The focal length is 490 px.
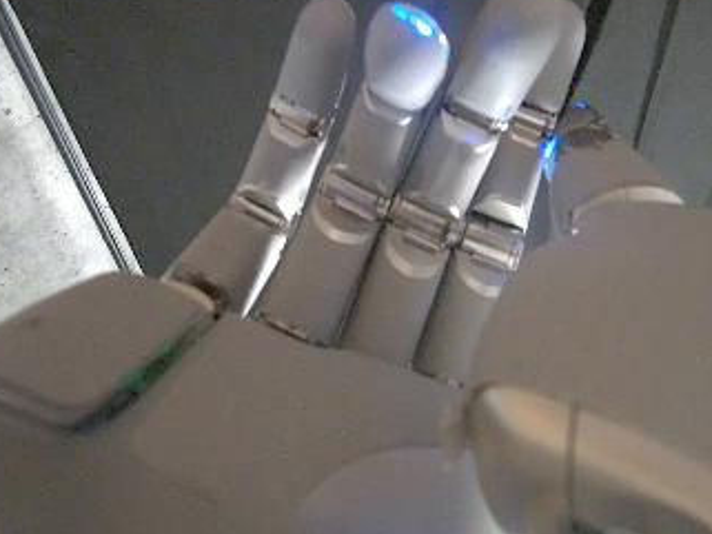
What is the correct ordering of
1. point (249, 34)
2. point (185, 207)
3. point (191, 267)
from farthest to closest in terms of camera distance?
1. point (185, 207)
2. point (249, 34)
3. point (191, 267)

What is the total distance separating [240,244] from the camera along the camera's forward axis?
0.11 meters

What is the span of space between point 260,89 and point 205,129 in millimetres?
104

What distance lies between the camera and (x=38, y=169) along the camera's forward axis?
0.76m

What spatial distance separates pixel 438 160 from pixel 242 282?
0.05 metres

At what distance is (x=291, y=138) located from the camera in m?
0.12

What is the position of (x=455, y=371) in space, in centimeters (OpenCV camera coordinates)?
(2.4, 2.3, 11.6)

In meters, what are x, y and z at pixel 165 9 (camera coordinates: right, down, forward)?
(-0.215, -0.273, 0.575)

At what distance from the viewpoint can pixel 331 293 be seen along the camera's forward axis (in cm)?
11.4

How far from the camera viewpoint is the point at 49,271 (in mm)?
813

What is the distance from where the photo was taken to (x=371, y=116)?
0.379 ft

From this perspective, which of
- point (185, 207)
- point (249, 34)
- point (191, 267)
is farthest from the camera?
point (185, 207)

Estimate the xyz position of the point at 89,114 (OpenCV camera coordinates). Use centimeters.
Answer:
(-35.5, -19.3, 69.7)

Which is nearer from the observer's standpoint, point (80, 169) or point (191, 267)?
point (191, 267)

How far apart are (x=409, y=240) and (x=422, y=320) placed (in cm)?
1.8

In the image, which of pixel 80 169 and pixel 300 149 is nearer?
pixel 300 149

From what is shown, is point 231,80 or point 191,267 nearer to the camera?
point 191,267

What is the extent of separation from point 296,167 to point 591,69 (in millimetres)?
483

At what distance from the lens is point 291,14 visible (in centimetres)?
54.0

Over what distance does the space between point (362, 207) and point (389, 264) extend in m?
0.01

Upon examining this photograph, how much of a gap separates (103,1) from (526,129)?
2.076ft

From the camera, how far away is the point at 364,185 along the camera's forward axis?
117 mm

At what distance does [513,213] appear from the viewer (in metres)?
0.12
